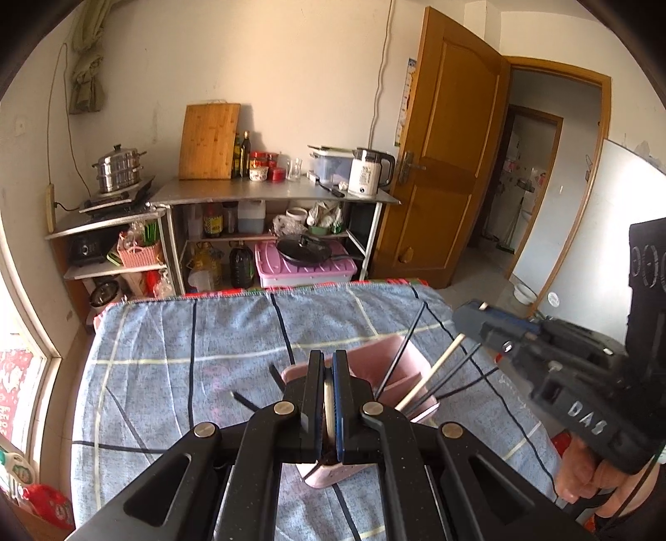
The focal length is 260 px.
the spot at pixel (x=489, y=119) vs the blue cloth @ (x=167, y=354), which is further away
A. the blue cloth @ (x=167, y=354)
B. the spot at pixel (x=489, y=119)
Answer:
B
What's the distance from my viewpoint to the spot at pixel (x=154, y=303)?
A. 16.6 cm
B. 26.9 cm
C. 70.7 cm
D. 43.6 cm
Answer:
D
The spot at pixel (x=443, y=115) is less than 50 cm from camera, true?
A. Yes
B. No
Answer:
B
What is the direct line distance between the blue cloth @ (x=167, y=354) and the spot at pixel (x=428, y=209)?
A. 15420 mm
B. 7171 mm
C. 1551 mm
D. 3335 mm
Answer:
C
